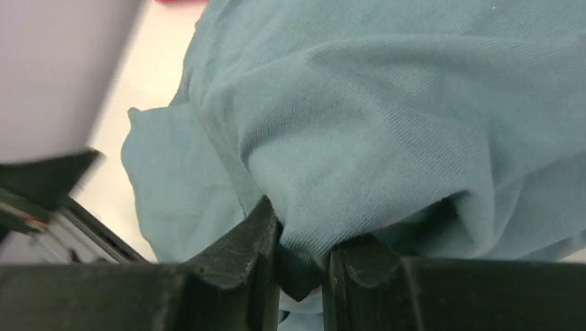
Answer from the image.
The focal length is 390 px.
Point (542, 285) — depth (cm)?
3.2 centimeters
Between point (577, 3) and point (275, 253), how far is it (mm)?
117 millimeters
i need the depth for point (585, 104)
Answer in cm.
10.9 centimeters
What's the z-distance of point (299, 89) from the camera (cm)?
10.8 centimeters
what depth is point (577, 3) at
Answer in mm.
111 millimeters
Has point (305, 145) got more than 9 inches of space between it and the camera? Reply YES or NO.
NO
